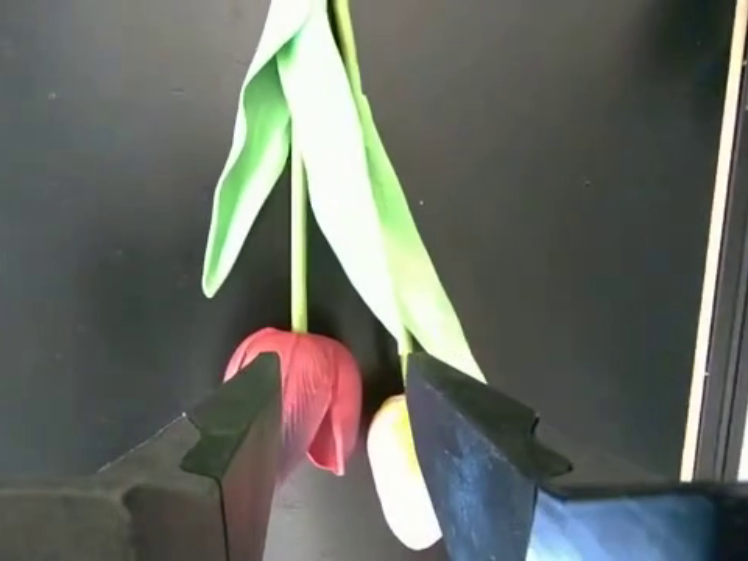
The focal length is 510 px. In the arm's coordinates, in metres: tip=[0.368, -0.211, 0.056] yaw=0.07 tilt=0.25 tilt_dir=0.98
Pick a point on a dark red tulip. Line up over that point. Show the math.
Dark red tulip: pixel (321, 382)
Where the gripper would land: (319, 335)
Gap right in the image ≈ -0.001 m
Gap up in the image ≈ -0.011 m
Image right, in the arm's axes = (cos(yaw), sin(yaw)) = (cos(0.07), sin(0.07)) = (0.998, 0.070)
Image up, in the arm's axes = (-sin(yaw), cos(yaw)) = (-0.070, 0.998)
Move = gap right × image right + gap up × image up = -0.001 × (0.998, 0.070) + (-0.011) × (-0.070, 0.998) = (0.000, -0.011) m
New position = tip + move = (0.368, -0.211) + (0.000, -0.011) = (0.368, -0.222) m
Length of the move = √(0.000² + (-0.011)²) = 0.011 m
Lined up before the move (within 0.02 m)? 0.011 < 0.02, so yes
